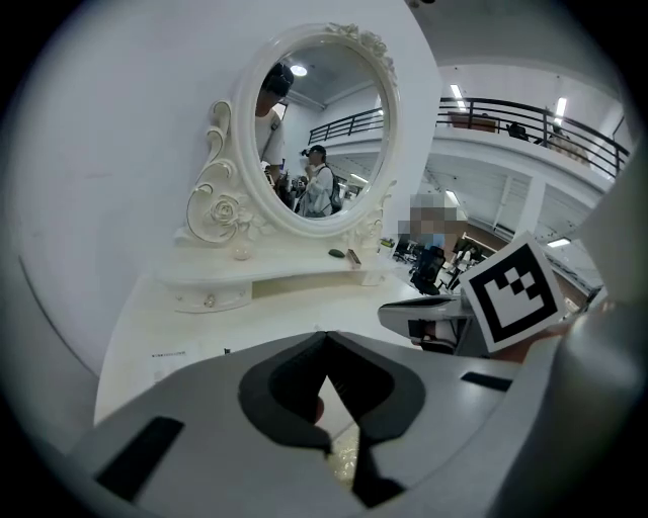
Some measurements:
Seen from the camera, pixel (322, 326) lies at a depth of 13 inches.
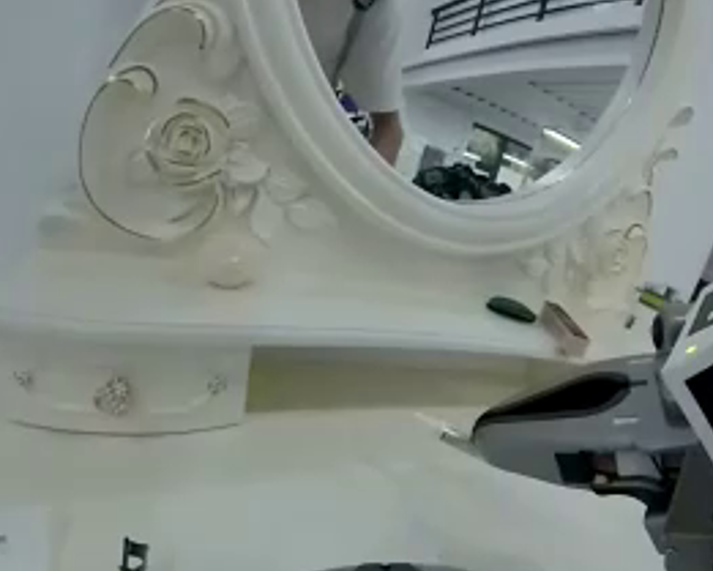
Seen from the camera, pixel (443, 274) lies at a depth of 17 inches.
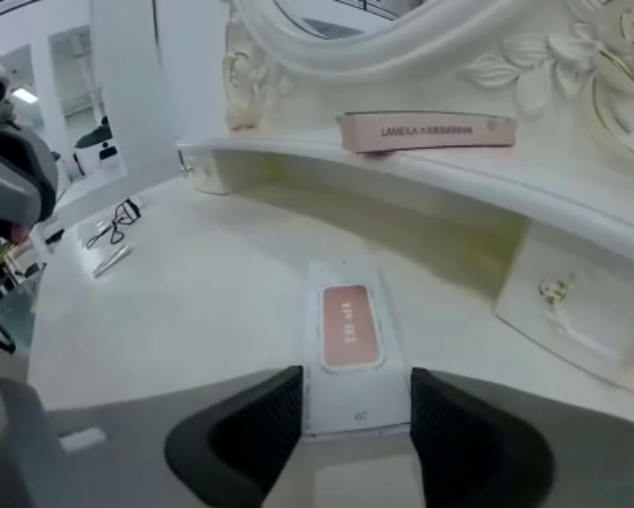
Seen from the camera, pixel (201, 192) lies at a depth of 16 inches.
